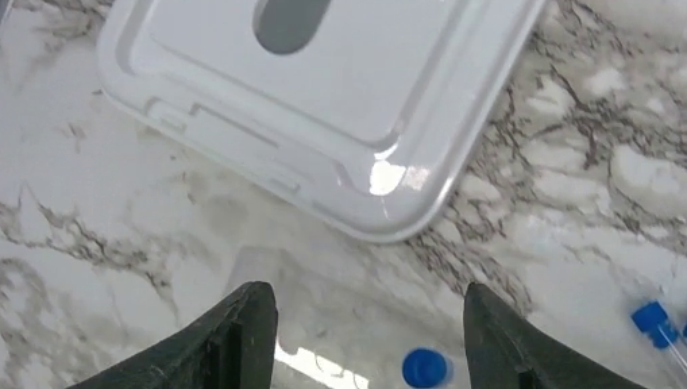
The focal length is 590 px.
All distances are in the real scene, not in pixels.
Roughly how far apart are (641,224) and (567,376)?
18.2 cm

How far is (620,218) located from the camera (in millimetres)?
240

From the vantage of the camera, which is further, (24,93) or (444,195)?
(24,93)

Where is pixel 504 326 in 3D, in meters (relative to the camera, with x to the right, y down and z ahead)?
(0.030, 0.025, 0.106)

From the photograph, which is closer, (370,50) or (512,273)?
(512,273)

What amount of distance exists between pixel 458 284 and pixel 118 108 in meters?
0.217

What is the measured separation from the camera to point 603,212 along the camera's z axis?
0.798ft

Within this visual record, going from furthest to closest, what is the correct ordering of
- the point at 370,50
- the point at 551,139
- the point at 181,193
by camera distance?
1. the point at 181,193
2. the point at 370,50
3. the point at 551,139

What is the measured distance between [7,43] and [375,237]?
0.274 metres

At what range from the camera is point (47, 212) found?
35.4cm

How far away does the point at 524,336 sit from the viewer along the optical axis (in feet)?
0.327

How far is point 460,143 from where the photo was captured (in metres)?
0.258

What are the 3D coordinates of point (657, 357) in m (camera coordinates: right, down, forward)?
(0.130, 0.067, 0.228)

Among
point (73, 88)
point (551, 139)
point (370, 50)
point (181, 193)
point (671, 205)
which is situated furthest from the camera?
point (73, 88)

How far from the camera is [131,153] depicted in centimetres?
33.7

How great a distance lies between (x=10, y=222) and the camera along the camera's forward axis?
1.195ft

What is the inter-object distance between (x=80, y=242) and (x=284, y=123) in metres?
0.146

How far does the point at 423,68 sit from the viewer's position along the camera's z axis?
265 mm

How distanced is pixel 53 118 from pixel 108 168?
53 mm

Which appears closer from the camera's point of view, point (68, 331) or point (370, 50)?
point (370, 50)

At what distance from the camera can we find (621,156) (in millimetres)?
243

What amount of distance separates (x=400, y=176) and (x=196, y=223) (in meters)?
0.118

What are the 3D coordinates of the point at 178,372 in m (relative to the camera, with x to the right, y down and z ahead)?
(-0.025, 0.027, 0.089)
